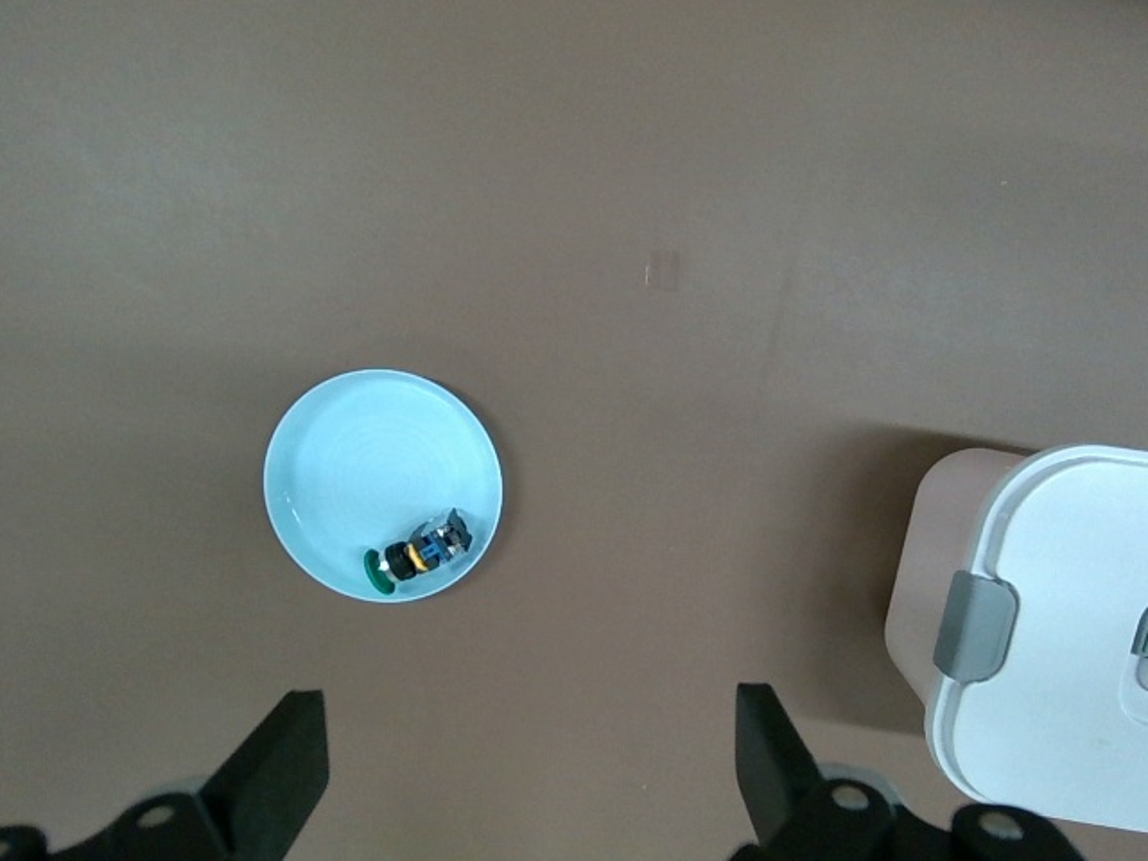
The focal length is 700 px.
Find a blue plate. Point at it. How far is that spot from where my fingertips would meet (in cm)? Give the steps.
Where the fingertips would meet: pixel (536, 700), depth ≈ 16.4 cm
Blue plate: pixel (377, 452), depth ≈ 55.2 cm
Ahead = object depth − fingertip depth = 55.2 − 16.4 = 38.8 cm
Right of the fingertips ≈ -15.0 cm
Down from the fingertips ≈ -5.0 cm
Straight-line distance = √(ahead² + right² + down²) = √(38.8² + (-15.0)² + (-5.0)²) = 41.9 cm
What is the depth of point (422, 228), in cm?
52.7
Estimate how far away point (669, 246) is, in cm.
52.9
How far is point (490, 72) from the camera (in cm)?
51.0
